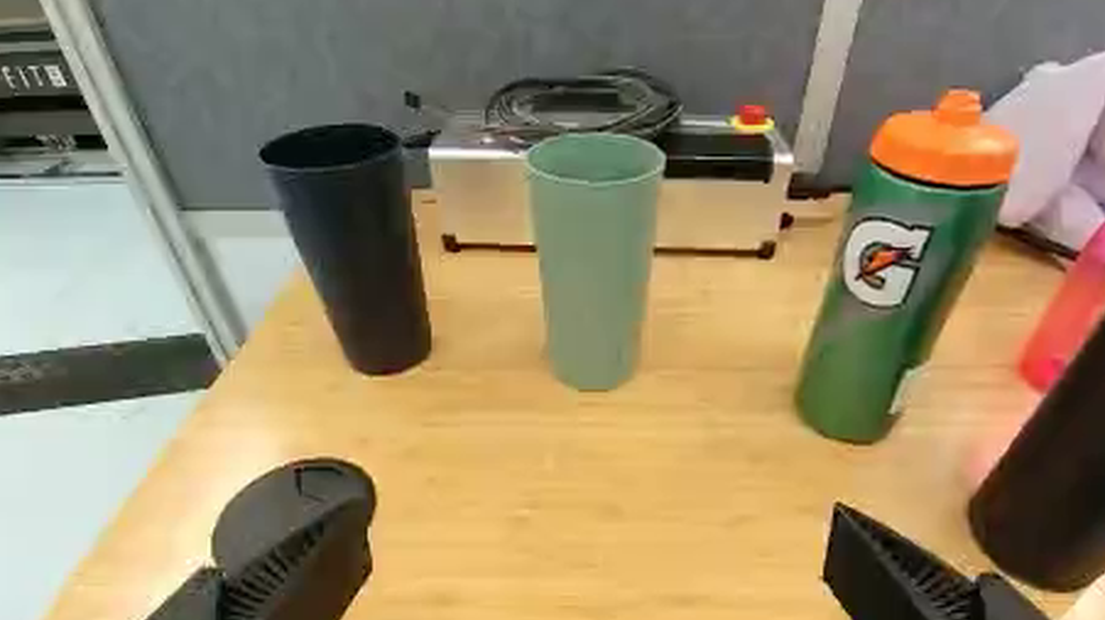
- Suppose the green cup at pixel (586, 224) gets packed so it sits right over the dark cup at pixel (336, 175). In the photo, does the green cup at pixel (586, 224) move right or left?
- left
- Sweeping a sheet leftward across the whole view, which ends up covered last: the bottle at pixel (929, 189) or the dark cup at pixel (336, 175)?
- the dark cup
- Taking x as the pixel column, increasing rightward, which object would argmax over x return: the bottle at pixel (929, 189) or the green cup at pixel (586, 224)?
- the bottle
